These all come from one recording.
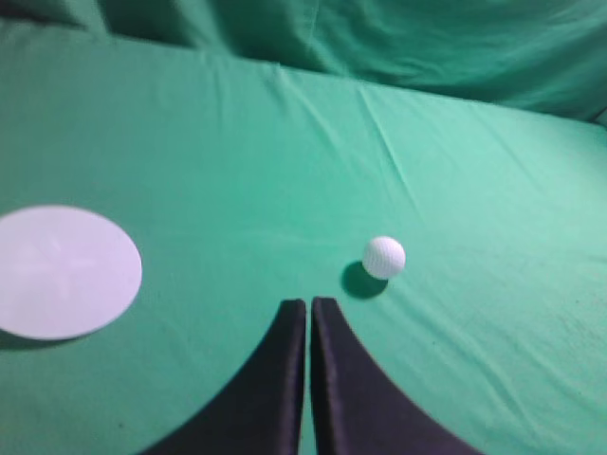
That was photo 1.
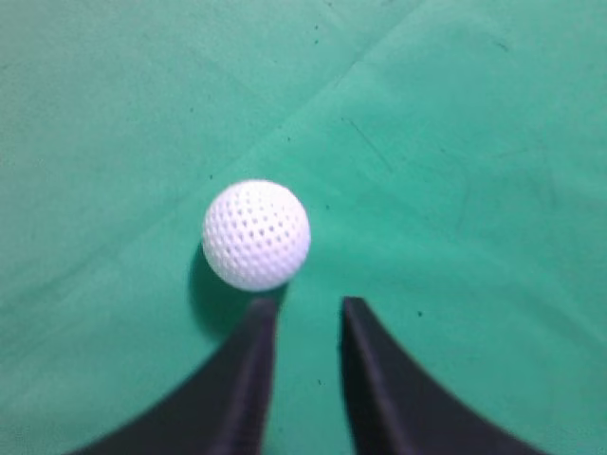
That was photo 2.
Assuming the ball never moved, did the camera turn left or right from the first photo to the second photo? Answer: right
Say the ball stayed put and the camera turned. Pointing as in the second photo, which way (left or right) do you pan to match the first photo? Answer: left
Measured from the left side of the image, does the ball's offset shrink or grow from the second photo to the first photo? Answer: grow
